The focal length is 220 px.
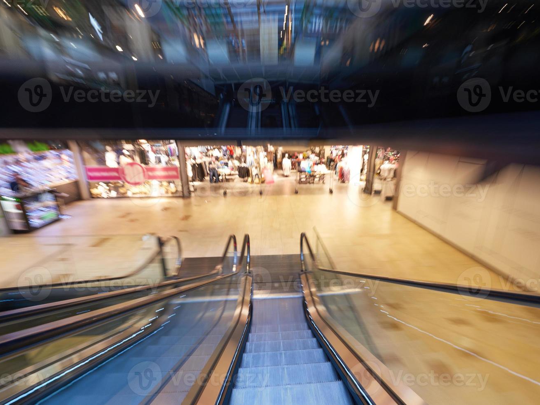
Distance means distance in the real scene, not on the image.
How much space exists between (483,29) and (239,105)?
4.39 m

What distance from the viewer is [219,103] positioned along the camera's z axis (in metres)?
5.24

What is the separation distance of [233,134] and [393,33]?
3751 mm

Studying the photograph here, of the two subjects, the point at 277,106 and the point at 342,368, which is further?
the point at 277,106

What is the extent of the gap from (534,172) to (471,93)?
201cm

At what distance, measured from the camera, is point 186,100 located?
15.7ft

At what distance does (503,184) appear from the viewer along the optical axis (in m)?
3.96

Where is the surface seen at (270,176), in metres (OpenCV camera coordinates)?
(0.06, -1.21, 10.39)

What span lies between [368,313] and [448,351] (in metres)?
1.15

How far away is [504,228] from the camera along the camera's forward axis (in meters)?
3.93

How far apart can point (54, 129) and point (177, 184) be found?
4666mm

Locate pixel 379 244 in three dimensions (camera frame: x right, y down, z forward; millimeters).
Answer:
(2741, 1041, 5391)

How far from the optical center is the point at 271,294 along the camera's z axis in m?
3.71

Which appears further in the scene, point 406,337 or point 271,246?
point 271,246

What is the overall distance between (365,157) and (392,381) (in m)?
9.34

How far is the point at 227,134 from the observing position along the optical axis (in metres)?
5.14

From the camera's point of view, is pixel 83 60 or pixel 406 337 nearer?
pixel 406 337

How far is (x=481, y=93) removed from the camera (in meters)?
2.72

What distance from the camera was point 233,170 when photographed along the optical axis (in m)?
11.2

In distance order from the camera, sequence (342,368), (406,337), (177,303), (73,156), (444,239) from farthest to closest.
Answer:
(73,156), (444,239), (177,303), (406,337), (342,368)

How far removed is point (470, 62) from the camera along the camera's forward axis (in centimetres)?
300

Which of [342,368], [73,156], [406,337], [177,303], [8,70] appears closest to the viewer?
[342,368]

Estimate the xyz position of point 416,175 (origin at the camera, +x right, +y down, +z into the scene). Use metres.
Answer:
(4.54, -0.84, 6.63)
